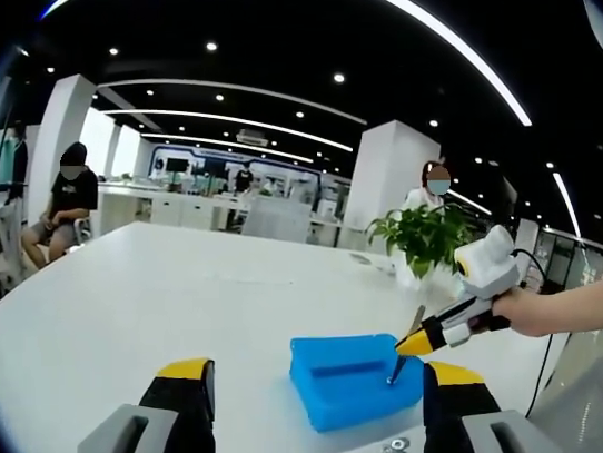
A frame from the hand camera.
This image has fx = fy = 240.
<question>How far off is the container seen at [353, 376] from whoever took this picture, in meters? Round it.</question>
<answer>0.28m or so.</answer>
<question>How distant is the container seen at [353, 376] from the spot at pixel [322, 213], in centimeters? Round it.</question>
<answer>That's roughly 332cm.</answer>
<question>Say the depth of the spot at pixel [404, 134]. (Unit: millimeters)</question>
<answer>2951mm from the camera.</answer>
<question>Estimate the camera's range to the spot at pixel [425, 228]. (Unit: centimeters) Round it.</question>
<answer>Close to 67cm.</answer>
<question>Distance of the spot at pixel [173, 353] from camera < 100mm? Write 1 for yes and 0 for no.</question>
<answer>0</answer>
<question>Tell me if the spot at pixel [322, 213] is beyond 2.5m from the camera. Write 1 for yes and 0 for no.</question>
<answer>1</answer>
